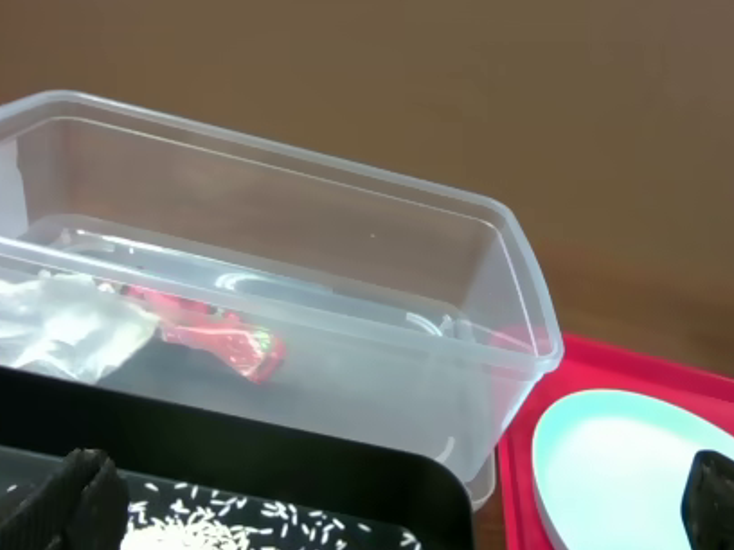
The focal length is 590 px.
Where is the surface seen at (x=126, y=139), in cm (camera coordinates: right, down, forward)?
(-15.7, -8.9, 39.3)

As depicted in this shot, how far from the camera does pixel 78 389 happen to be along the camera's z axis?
0.26 m

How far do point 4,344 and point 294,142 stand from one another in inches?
14.51

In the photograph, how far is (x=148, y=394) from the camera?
27.3cm

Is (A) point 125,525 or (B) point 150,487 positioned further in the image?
(B) point 150,487

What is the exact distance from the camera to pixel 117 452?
27.4cm

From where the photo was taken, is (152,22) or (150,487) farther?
(152,22)

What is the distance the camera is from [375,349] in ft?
0.83

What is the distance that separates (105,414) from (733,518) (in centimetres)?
25.3

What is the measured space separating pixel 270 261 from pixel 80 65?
0.30m

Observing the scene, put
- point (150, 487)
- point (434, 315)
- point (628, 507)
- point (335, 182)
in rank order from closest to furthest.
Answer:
point (150, 487), point (628, 507), point (335, 182), point (434, 315)

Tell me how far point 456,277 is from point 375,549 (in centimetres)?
21.1

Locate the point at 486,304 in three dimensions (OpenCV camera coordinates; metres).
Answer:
(0.079, 0.019, 0.381)

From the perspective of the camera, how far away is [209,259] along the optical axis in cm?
43.4

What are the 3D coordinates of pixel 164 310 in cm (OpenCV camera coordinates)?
(-8.6, 1.5, 25.5)

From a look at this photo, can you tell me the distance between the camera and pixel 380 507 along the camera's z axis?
0.28m

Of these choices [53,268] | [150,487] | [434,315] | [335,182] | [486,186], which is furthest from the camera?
[486,186]

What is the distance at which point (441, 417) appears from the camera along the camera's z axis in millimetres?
275

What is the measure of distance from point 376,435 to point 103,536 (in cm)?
19.8

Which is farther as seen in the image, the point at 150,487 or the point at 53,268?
the point at 150,487

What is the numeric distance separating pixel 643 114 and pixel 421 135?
0.722 ft

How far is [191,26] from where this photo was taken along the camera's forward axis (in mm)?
543

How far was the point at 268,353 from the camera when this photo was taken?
26.0 cm
